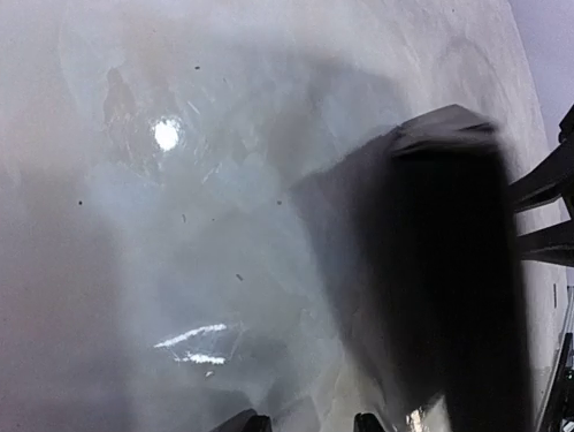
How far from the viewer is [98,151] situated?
0.08m

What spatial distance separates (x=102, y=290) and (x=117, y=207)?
0.02 m

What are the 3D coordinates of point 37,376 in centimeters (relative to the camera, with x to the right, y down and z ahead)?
(-4.7, 2.9, 6.2)

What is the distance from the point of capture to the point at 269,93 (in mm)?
111

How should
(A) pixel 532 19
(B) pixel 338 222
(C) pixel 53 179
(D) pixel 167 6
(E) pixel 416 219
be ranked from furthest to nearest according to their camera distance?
(A) pixel 532 19, (E) pixel 416 219, (B) pixel 338 222, (D) pixel 167 6, (C) pixel 53 179

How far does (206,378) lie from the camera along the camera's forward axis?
87 millimetres

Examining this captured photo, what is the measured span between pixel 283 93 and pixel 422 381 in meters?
0.13

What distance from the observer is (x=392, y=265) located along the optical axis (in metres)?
0.15

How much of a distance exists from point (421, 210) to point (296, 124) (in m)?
0.06

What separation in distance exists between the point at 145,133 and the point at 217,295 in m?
0.04

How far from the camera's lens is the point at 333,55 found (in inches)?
5.28

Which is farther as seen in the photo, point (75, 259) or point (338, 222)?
point (338, 222)

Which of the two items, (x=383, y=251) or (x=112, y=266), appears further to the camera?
(x=383, y=251)

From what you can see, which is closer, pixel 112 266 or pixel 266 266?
pixel 112 266

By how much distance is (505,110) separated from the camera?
30.2 centimetres

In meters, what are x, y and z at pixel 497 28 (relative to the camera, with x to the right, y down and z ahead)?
(0.206, -0.189, 0.337)

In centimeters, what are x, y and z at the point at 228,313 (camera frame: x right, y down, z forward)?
(-1.4, 2.3, 9.4)

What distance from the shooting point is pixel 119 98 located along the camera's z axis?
0.262ft

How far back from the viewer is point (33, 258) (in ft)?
0.21

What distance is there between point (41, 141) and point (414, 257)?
5.43 inches

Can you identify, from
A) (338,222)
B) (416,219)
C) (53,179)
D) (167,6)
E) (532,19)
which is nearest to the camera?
(53,179)

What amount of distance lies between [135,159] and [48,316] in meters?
0.04

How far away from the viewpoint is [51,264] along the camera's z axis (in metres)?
0.07
